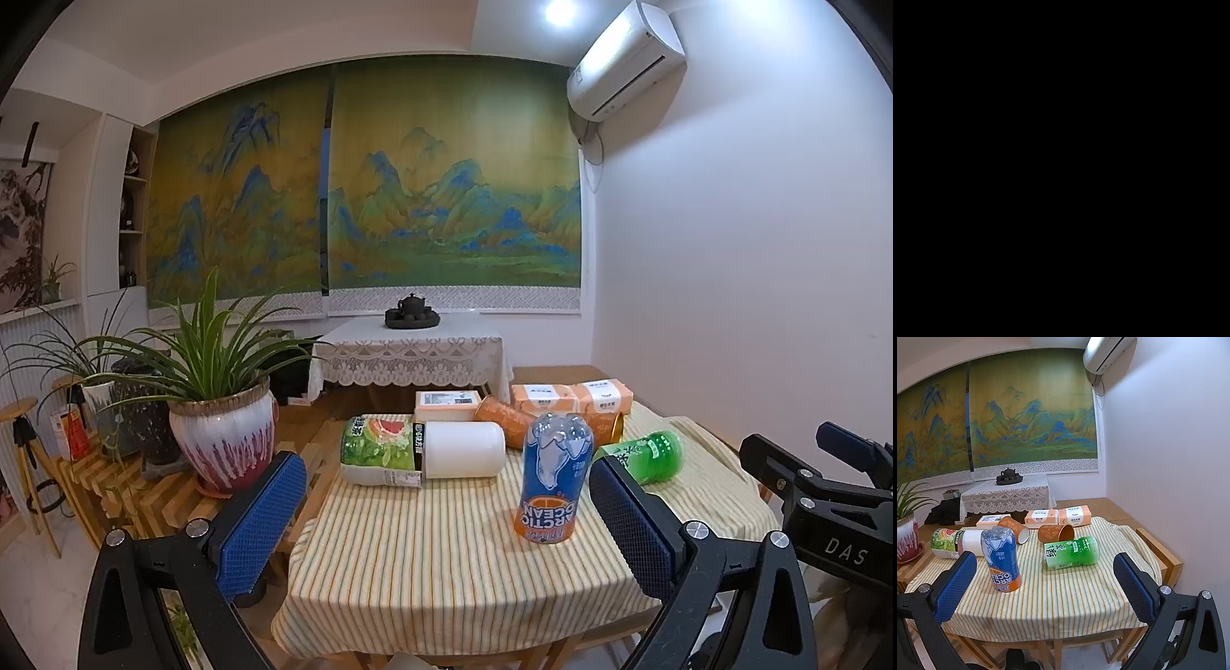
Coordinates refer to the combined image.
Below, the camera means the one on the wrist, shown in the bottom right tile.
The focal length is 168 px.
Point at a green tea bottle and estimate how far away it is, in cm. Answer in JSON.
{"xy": [1071, 552], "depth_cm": 34.2}
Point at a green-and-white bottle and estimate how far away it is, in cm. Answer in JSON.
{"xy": [953, 542], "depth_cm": 37.0}
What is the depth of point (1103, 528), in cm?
52.4
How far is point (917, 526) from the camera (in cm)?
43.7
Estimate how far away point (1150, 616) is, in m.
0.054
